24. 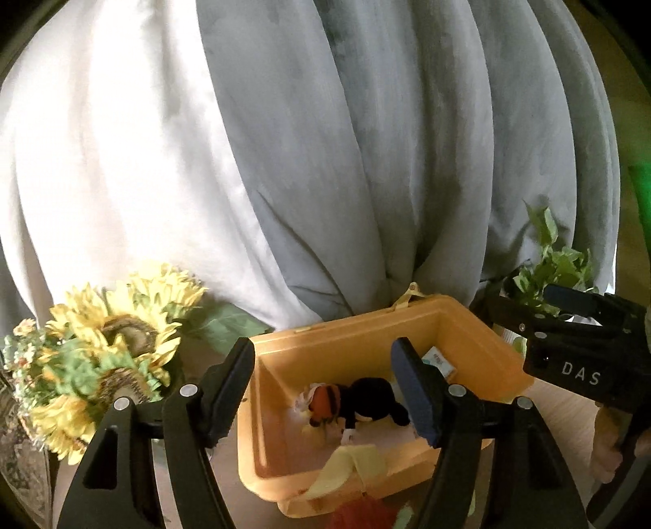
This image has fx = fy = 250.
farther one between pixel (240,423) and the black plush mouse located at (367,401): The black plush mouse located at (367,401)
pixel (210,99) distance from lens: 24 cm
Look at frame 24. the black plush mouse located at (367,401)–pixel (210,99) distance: 43 cm
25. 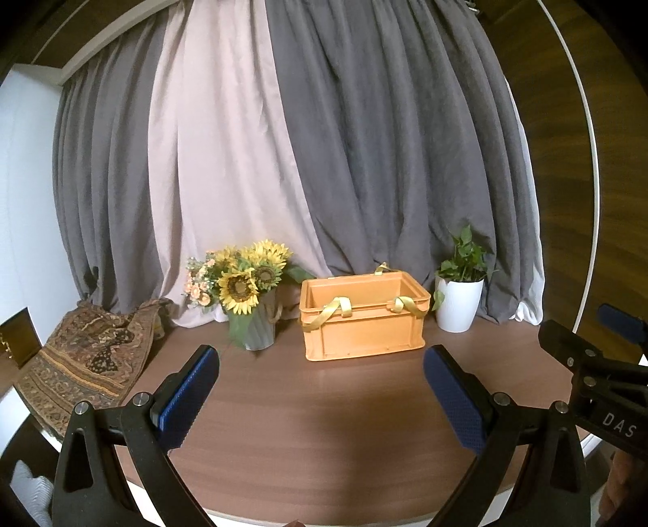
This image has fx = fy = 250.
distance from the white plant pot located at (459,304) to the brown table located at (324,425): 43 cm
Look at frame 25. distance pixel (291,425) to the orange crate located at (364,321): 26 cm
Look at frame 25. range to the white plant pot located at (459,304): 56 cm
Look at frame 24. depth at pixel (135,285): 19 cm
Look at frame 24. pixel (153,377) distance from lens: 14 cm
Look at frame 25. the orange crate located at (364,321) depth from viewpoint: 53 cm
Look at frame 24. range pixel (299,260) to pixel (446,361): 26 cm
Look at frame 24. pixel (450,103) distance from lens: 22 cm
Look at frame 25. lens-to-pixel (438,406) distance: 38 cm
